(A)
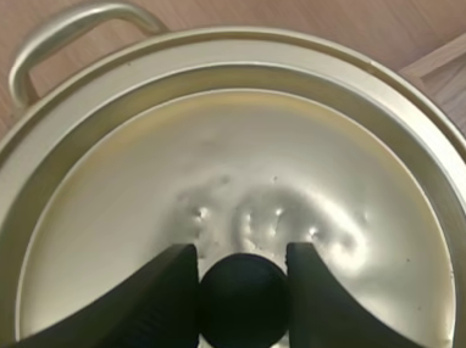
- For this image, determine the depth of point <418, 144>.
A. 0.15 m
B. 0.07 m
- A
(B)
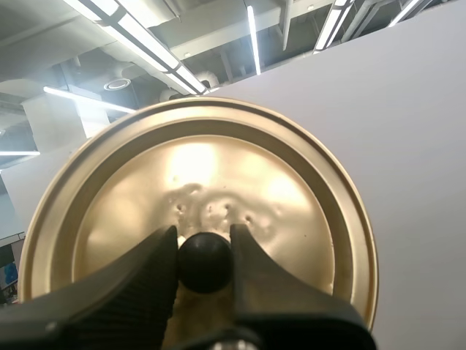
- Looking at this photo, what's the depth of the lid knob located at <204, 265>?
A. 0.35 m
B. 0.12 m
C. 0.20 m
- B
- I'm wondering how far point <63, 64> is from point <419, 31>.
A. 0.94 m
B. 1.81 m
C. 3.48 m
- C
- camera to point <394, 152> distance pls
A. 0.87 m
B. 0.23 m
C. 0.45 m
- C
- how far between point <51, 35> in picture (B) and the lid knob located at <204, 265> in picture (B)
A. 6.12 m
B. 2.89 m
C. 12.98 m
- B
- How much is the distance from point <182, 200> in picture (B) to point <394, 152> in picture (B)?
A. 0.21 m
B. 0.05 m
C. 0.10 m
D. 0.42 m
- D
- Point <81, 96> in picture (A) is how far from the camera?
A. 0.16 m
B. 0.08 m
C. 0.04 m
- A
